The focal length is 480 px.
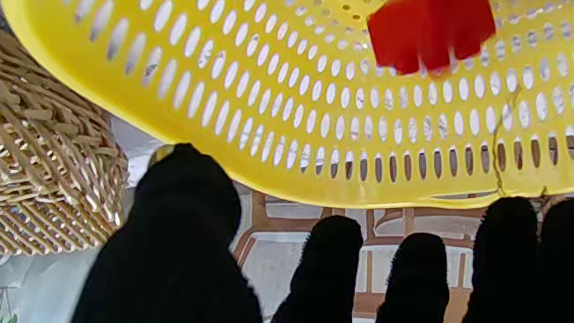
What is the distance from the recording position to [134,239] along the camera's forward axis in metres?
0.08

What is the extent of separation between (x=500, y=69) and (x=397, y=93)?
0.04m

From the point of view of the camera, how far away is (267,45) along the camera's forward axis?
0.19m

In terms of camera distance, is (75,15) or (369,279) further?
(369,279)

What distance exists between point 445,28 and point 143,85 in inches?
3.90

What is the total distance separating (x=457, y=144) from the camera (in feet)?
0.64

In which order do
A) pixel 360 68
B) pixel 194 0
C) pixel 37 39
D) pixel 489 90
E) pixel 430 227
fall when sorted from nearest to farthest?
1. pixel 37 39
2. pixel 194 0
3. pixel 489 90
4. pixel 360 68
5. pixel 430 227

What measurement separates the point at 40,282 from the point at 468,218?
2.204 ft

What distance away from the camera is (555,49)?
17.0cm

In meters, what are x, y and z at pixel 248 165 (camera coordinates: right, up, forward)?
(-0.014, -0.002, 0.195)

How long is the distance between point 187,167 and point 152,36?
0.07 metres

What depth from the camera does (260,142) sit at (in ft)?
0.65

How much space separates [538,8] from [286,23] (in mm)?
95

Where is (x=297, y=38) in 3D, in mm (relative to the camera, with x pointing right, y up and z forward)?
(5, 49, 197)

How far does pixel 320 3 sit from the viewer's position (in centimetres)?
18.8

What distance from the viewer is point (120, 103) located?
15.0cm

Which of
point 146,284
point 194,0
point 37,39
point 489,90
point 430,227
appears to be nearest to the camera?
point 146,284

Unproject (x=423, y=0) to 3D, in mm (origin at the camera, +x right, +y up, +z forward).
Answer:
(48, 56, 166)

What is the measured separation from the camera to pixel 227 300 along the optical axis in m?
0.07

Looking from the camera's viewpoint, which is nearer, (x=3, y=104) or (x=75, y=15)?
(x=75, y=15)

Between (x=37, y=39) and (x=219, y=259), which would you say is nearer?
(x=219, y=259)

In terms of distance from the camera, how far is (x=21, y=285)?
848mm

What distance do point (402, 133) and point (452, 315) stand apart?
1.373 ft
